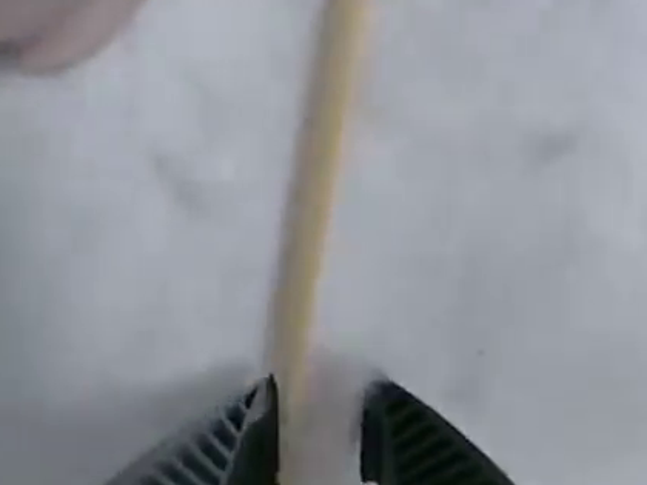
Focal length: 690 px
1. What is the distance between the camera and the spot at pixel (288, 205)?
It's about 126 mm away.
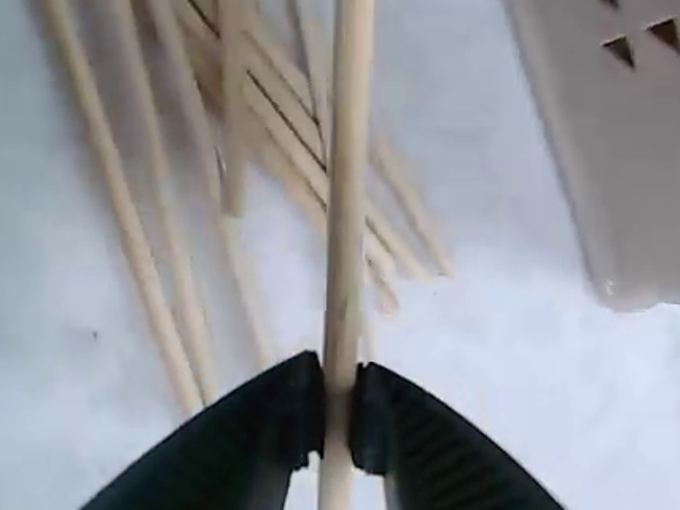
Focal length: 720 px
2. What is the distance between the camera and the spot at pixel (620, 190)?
It's about 225 mm away.
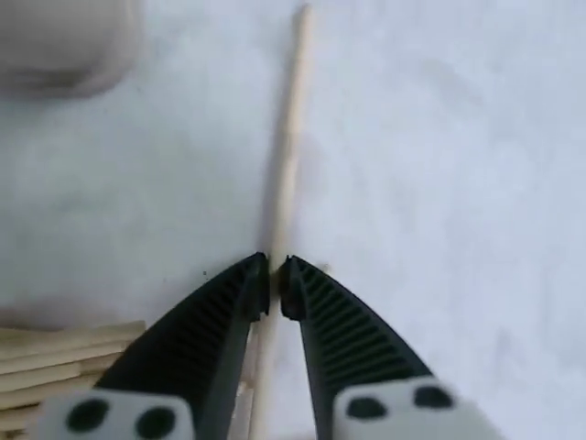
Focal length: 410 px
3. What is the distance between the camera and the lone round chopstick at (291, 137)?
It's about 134 mm away.
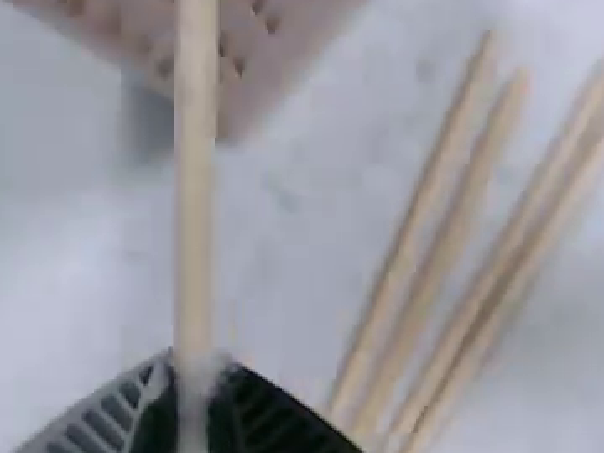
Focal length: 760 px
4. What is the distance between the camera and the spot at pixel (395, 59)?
It's about 248 mm away.
